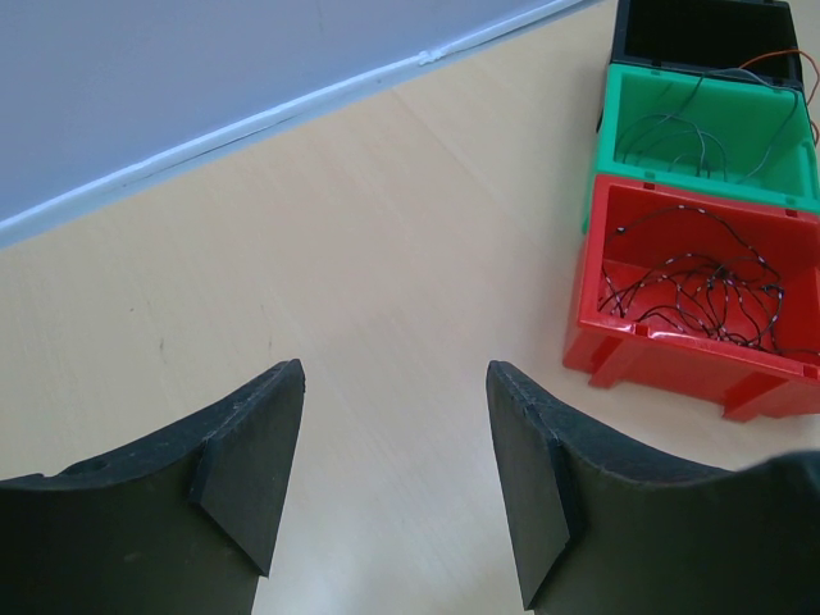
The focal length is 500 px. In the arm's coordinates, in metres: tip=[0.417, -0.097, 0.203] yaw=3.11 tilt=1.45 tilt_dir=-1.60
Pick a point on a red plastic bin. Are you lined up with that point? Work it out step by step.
Red plastic bin: pixel (756, 383)
Going straight down, the gripper lands at: (416, 501)
Gap right in the image ≈ 0.200 m
Gap up in the image ≈ 0.052 m
Image right, in the arm's axes = (cos(yaw), sin(yaw)) = (cos(3.11), sin(3.11)) = (-1.000, 0.032)
Image up, in the arm's axes = (-sin(yaw), cos(yaw)) = (-0.032, -1.000)
Move = gap right × image right + gap up × image up = 0.200 × (-1.000, 0.032) + 0.052 × (-0.032, -1.000) = (-0.202, -0.046) m
New position = tip + move = (0.417, -0.097) + (-0.202, -0.046) = (0.215, -0.143) m
Distance to move = √((-0.202)² + (-0.046)²) = 0.207 m
Lined up (within 0.02 m)? 0.207 ≥ 0.02, so no
